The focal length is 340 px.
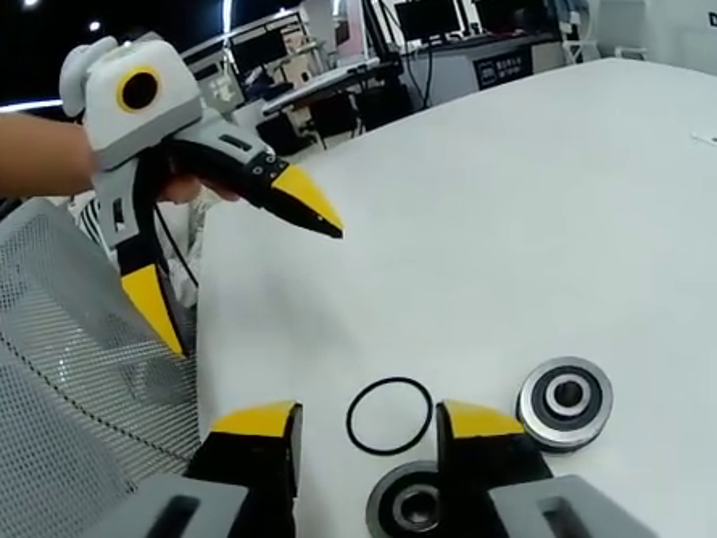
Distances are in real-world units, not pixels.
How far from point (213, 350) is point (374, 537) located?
18.7 centimetres

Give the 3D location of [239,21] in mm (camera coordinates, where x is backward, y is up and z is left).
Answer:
(-3818, 3601, 1772)

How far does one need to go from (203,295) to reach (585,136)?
1.522 ft

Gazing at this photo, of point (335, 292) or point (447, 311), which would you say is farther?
point (335, 292)

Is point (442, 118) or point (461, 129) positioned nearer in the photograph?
point (461, 129)

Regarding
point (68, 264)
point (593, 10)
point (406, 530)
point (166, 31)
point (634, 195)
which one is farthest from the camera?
point (166, 31)

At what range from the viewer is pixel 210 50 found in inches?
157.76

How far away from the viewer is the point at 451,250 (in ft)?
0.80

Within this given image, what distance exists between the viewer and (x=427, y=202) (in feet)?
1.02

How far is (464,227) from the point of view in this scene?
0.26m

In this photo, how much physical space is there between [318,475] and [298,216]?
0.14 metres

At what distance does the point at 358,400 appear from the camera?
17.1 cm

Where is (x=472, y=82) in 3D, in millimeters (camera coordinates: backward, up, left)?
(-1786, 1131, -709)

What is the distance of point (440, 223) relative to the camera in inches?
10.90

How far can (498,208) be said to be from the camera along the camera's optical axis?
0.870 ft

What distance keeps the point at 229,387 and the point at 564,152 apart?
382mm

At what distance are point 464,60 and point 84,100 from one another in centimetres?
212.8

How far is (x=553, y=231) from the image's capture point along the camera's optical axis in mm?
220

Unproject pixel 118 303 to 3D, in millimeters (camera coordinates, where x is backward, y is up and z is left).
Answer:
(-225, -32, 193)

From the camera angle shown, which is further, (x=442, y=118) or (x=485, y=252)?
(x=442, y=118)

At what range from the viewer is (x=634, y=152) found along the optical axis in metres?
0.26

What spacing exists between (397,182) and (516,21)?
7.801 ft

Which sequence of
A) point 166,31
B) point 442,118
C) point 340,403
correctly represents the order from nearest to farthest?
point 340,403 < point 442,118 < point 166,31
